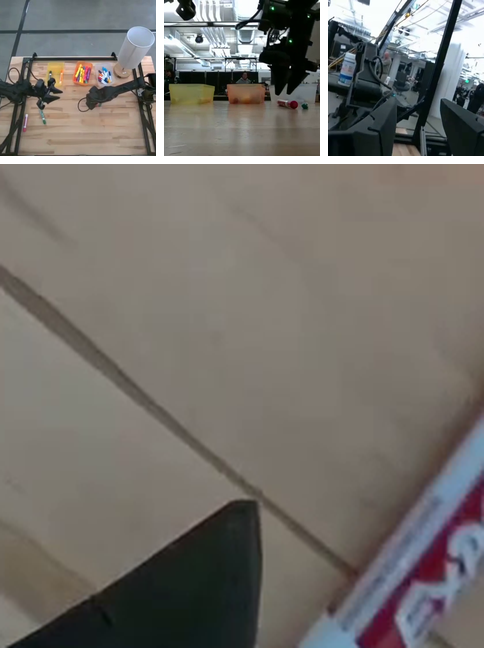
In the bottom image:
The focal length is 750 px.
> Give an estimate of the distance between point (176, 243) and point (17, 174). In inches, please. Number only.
1.3
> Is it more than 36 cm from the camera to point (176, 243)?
no
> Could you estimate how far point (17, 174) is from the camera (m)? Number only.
0.150
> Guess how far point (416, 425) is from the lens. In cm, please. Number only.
13.8
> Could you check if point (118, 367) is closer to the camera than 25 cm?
yes
